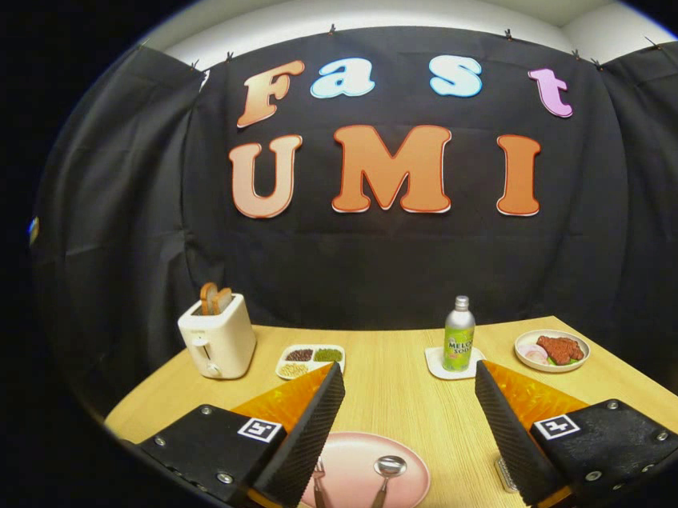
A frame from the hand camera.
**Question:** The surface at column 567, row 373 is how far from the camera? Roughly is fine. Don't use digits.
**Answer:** three hundred thirty-one millimetres

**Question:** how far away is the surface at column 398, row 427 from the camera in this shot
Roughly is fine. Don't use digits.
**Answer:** three hundred thirty-one millimetres

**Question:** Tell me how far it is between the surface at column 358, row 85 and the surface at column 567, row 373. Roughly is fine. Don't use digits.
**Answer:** one thousand one hundred ten millimetres

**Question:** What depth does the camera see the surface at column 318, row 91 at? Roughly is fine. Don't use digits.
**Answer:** seven hundred fifty millimetres

